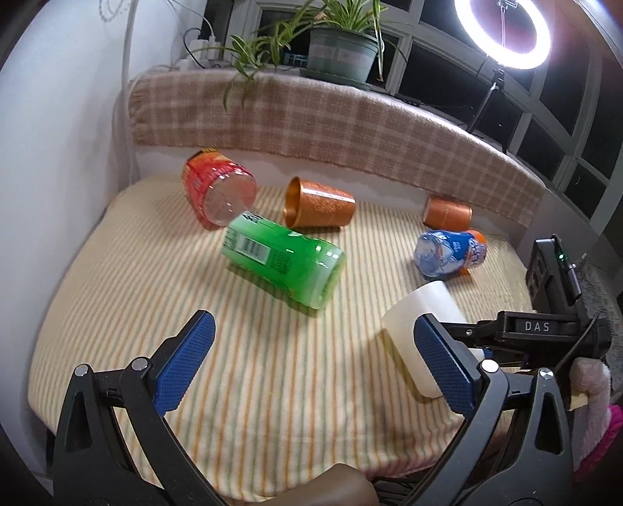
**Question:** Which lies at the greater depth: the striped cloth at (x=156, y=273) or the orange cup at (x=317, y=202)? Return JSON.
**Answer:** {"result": "orange cup"}

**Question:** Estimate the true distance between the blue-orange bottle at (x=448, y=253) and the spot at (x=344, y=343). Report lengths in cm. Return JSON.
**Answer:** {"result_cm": 17.9}

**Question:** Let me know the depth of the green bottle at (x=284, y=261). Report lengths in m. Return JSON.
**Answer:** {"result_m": 0.216}

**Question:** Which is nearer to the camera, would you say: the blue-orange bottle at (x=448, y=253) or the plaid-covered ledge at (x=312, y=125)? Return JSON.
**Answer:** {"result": "blue-orange bottle"}

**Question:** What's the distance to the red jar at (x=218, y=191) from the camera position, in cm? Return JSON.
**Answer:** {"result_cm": 26.8}

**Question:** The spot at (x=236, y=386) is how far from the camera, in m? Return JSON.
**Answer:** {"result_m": 0.169}

